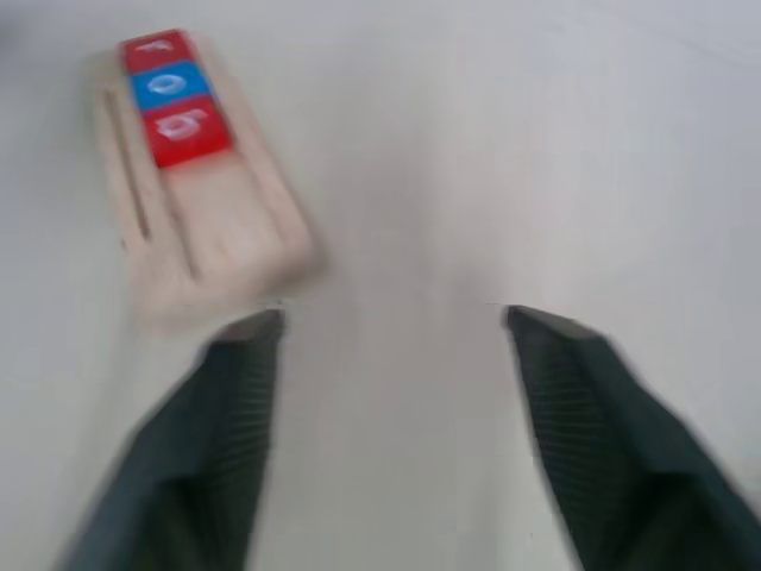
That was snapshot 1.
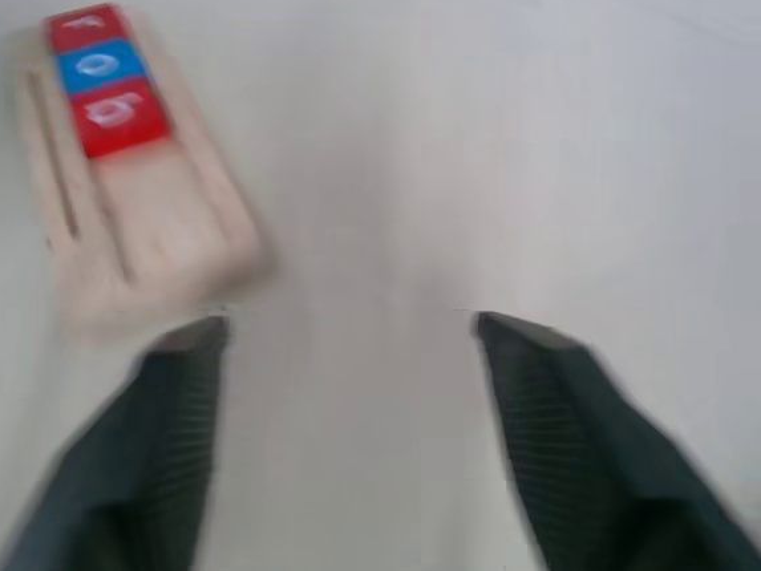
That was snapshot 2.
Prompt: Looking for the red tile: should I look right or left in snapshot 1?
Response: left

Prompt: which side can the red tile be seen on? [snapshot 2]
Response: left

